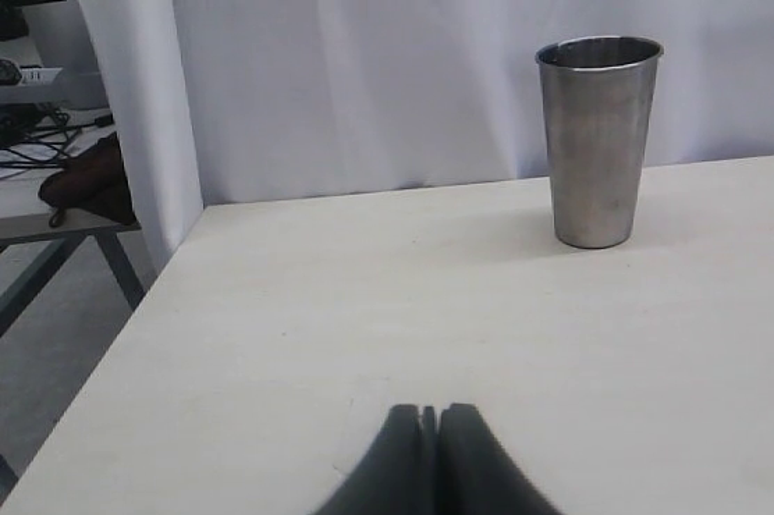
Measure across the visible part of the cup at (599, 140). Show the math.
Physical span ≈ 16.0 cm
Edge pixels: (599, 36), (599, 248)
Span in pixels = 248 − 36 = 212 px
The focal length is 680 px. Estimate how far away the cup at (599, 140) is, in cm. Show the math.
Distance = focal length × physical span ÷ span in pixels = 680 × 16.0 ÷ 212 = 51.3 cm
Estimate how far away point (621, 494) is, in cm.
34.3
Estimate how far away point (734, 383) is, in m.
0.403
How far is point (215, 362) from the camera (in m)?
0.476
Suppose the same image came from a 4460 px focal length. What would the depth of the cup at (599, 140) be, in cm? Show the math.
Distance = focal length × physical span ÷ span in pixels = 4460 × 16.0 ÷ 212 = 336.6 cm
